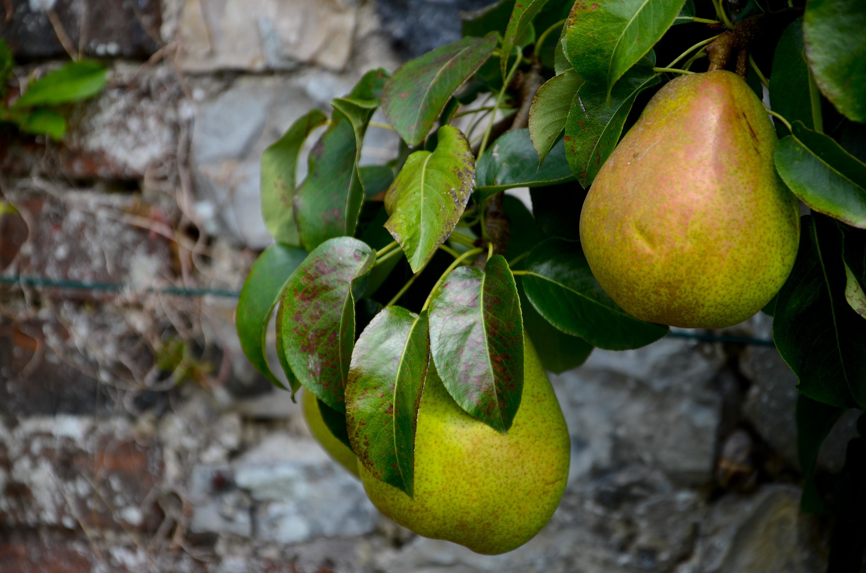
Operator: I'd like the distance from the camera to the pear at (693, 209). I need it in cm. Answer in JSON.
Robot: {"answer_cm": 26.5}
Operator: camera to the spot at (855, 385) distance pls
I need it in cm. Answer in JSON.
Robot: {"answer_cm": 31.4}
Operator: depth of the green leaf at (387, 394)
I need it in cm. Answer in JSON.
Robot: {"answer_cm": 31.0}
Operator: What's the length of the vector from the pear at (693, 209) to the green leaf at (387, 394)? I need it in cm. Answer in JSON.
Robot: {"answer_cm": 13.0}
